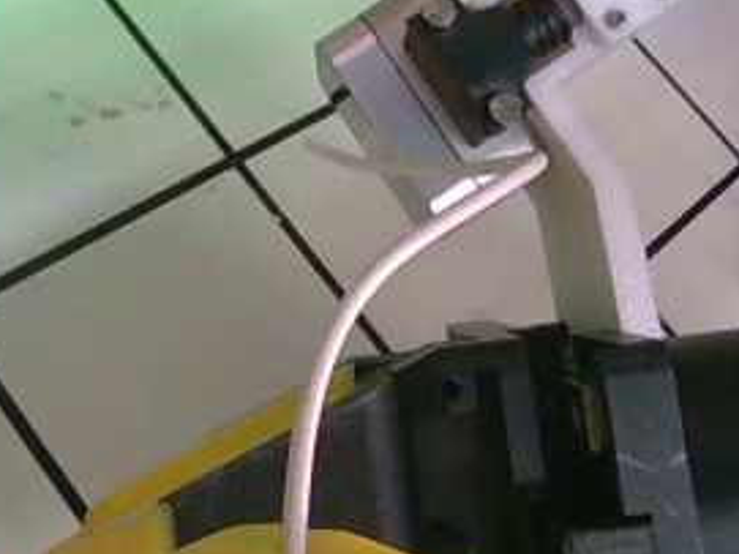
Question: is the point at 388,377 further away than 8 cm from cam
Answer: yes

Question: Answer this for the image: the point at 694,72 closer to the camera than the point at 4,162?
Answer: no

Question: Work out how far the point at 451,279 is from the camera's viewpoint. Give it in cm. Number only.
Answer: 33.6

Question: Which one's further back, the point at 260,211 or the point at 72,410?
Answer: point at 260,211

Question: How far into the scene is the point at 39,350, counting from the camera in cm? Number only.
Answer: 26.1

